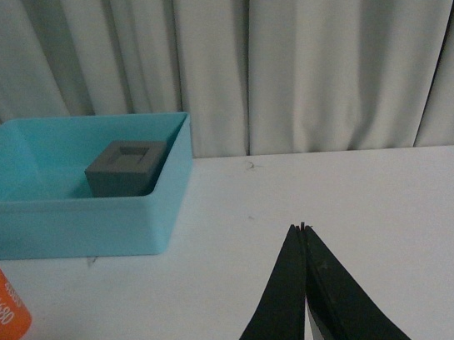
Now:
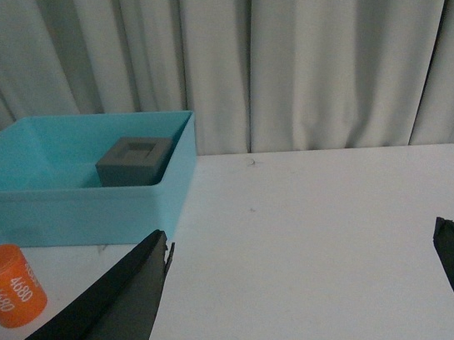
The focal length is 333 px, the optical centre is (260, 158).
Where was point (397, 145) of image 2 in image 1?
[403, 147]
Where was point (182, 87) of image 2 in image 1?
[177, 87]
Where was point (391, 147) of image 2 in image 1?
[396, 148]
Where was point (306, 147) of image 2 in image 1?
[307, 150]
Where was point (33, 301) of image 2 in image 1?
[15, 322]
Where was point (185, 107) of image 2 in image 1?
[180, 108]
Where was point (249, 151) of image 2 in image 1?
[248, 153]
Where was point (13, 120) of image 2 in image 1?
[0, 122]
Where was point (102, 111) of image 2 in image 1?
[93, 112]
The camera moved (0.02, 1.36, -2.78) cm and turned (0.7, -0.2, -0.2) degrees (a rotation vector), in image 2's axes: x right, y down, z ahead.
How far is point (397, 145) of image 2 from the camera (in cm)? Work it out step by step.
In image 1: (403, 147)
Lens distortion: small
With the camera's turn undone = (403, 147) rotated by (-0.7, 0.2, 0.2) degrees = (404, 152)
Shift in x = 404 - 397 = 7 px, too small to triangulate
Depth by eye: about 67.5 cm
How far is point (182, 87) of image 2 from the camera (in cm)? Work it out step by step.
In image 1: (177, 87)
Lens distortion: small
With the camera's turn undone = (177, 87) rotated by (-0.7, 0.2, 0.2) degrees = (179, 91)
Shift in y = 91 - 87 = 4 px, too small to triangulate
Depth by eye: about 59.1 cm
